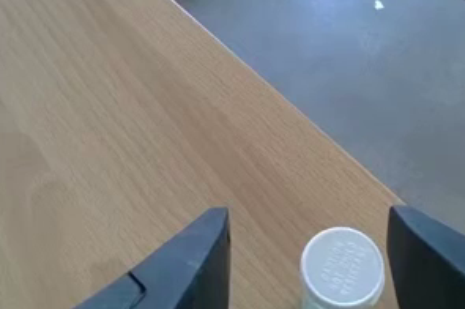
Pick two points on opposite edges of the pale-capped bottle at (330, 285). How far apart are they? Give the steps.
Physical size ~ 2.5 cm
Endpoints: (301, 285), (383, 285)
Apparent size = 383 - 301 = 82 px
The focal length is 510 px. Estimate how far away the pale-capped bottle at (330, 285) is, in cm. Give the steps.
Depth = focal length * physical size / apparent size = 510 * 2.5 / 82 = 15.5 cm
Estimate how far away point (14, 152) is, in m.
0.25
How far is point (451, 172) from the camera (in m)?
1.39
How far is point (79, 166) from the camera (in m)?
0.25
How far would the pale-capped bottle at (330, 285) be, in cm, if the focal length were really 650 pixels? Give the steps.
Depth = focal length * physical size / apparent size = 650 * 2.5 / 82 = 19.8 cm
